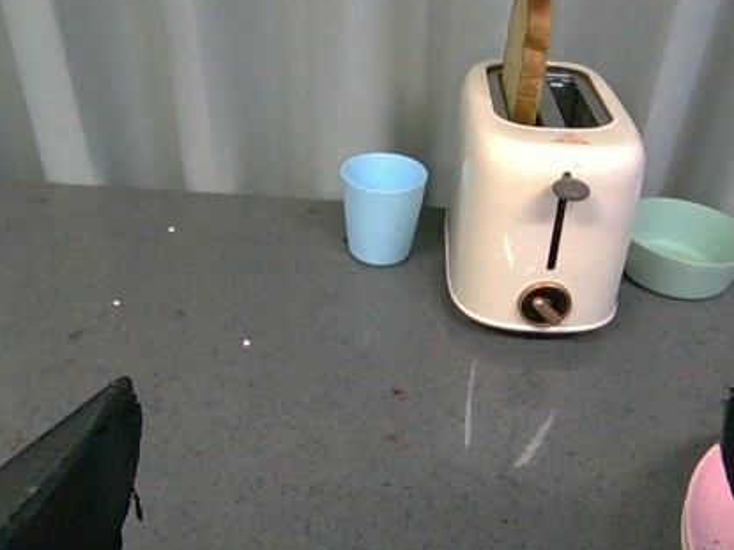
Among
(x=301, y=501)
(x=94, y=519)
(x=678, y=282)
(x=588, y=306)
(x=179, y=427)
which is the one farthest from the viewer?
(x=678, y=282)

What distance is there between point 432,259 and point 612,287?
0.17m

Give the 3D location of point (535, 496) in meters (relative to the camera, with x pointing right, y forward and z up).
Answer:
(0.103, 0.435, -0.135)

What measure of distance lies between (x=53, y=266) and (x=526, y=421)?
1.413ft

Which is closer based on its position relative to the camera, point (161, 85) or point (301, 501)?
point (301, 501)

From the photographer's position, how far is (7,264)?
0.63m

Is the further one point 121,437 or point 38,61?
point 38,61

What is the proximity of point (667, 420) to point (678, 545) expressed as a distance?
0.10 metres

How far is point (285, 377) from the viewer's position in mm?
517

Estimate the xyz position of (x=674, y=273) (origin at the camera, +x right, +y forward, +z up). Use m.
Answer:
(0.265, 0.606, 0.002)

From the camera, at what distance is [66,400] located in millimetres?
492

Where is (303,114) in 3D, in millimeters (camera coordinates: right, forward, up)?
(-65, 722, 166)

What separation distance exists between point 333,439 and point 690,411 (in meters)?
0.25

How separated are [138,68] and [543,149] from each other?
1.450 feet

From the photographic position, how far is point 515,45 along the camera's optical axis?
552 mm

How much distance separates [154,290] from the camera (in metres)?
0.60

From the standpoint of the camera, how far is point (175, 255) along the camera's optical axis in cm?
65.2

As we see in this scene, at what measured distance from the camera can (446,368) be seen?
53.2 centimetres

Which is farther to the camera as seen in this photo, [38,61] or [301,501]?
[38,61]

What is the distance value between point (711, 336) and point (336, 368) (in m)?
0.31

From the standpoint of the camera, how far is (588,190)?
18.21 inches

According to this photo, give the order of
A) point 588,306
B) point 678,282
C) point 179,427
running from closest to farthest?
1. point 179,427
2. point 588,306
3. point 678,282

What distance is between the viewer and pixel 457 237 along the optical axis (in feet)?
1.87
